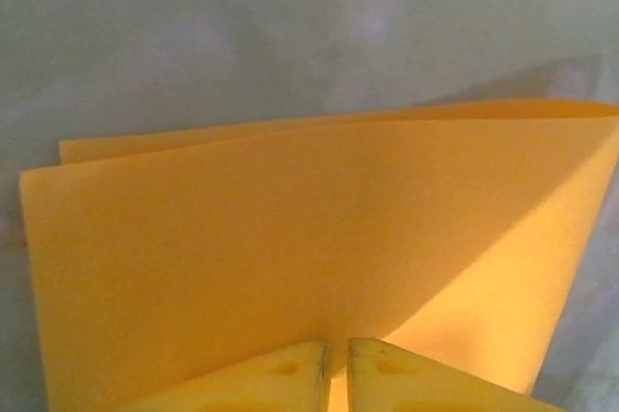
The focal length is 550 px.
Checking: how far is the thin orange paper sheet at x=428, y=228 from my camera right now, in cm? Use a full sentence.

The camera sees the thin orange paper sheet at x=428, y=228 at a depth of 9.0 centimetres.

Is the thin orange paper sheet at x=428, y=228 higher or lower than the gripper's aim point in the wrist camera, and by what distance, in cm? Use a full sentence.

In the eye-in-hand camera, the up/down gap between the gripper's aim and the thin orange paper sheet at x=428, y=228 is 1.8 centimetres up.

How far do I shift left or right to line up with the thin orange paper sheet at x=428, y=228, in cm? Use a full sentence.

The horizontal offset in the image from the tool tip to the thin orange paper sheet at x=428, y=228 is 1.5 centimetres right.

